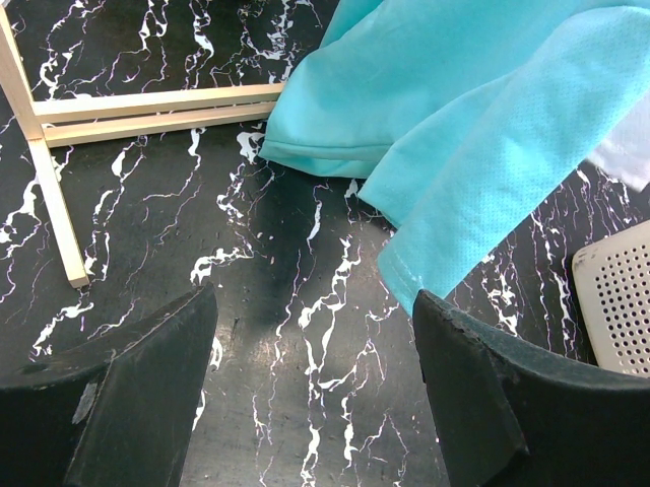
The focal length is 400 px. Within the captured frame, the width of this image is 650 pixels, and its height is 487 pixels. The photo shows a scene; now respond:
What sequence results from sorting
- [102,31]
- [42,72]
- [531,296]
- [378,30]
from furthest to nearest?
[531,296]
[102,31]
[42,72]
[378,30]

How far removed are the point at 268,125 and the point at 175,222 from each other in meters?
0.128

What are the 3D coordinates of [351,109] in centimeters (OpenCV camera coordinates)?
(2.8, -11.2, 32.3)

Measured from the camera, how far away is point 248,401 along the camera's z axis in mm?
334

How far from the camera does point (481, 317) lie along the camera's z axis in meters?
0.459

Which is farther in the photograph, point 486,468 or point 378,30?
point 378,30

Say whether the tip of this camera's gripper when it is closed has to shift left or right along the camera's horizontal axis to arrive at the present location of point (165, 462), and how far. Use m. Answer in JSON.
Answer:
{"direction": "left", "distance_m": 0.037}

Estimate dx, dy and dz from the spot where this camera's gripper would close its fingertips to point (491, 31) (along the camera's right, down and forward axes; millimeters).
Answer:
(97, -136, 66)

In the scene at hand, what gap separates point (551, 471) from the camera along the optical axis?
0.208 feet

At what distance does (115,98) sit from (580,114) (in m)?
0.338

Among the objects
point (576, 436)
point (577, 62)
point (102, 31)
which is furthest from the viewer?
point (102, 31)

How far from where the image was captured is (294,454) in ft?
1.091

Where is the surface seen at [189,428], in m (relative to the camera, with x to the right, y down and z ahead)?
(-0.039, 0.056, 0.121)

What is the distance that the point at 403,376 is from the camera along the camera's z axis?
0.395 meters

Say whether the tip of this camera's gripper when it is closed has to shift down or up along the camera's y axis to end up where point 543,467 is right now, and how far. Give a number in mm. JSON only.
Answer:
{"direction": "down", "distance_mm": 18}

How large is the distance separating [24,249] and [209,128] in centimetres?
20.1

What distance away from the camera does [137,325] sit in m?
0.105

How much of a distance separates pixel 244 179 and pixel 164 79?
137 millimetres

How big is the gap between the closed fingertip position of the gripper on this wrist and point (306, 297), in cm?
24.0

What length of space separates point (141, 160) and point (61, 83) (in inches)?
4.15

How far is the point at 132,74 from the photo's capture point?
40.3 centimetres

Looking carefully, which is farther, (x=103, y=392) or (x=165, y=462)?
(x=165, y=462)

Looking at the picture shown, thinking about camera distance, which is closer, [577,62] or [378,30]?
[577,62]

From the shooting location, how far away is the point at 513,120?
0.148 meters

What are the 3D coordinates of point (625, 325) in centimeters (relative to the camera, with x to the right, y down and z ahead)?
(35.9, 9.2, 45.8)

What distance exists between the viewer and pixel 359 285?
41.4cm

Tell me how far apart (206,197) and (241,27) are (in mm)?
239
